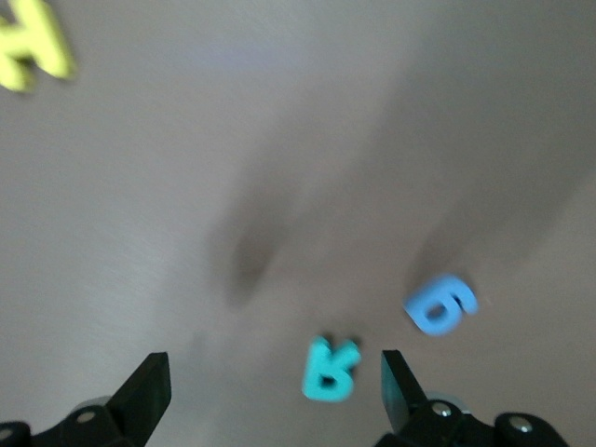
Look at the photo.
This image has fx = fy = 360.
Operator: Explaining to a person looking back at the camera: is the yellow letter at [33, 37] on their right or left relative to the blue letter at [328, 382]?
Robot: Right
Operator: Knock the yellow letter at [33, 37] into the blue letter at [328, 382]: which way does the blue letter at [328, 382] go on camera, left or right?
Robot: Right
